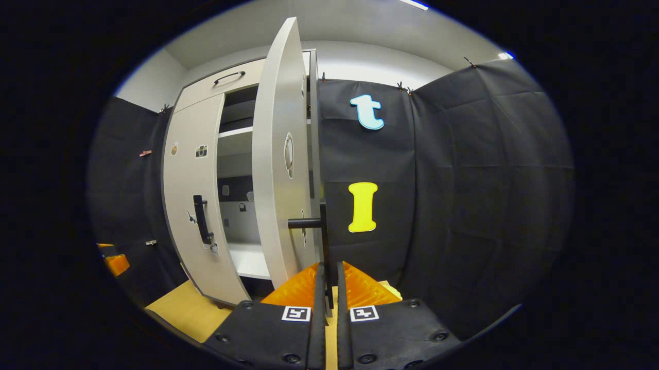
From where the picture was taken, the surface at 392,105 is about 86.6 centimeters away.
From the lens, the surface at 413,123 is about 89.0 centimeters away.
Of the surface at 205,266 and the surface at 359,177, the one farther from the camera is the surface at 359,177.
The distance between the lens and the surface at 215,184 is 32.4 centimeters.
Out of the surface at 330,69 and the surface at 250,246, closest to the camera is the surface at 250,246.
The segment joining the surface at 205,266 and the surface at 215,184 has a length of 27.4 centimeters.
